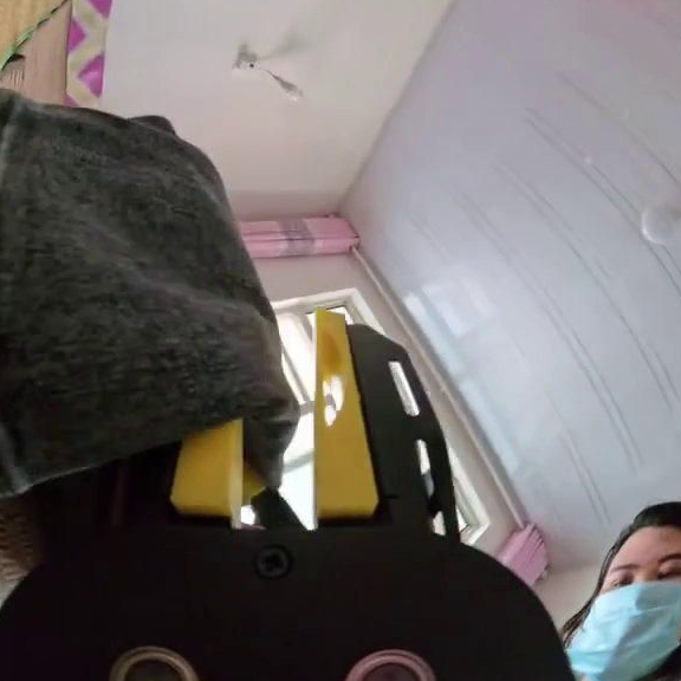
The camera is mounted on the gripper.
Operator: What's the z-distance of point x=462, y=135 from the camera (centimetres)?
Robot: 209.1 cm
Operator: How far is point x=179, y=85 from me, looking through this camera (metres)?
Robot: 1.462 m
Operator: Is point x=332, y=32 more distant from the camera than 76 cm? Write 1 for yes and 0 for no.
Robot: 1
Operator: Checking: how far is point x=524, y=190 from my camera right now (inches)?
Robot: 74.0 in
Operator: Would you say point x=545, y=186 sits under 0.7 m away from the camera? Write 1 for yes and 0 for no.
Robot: 0
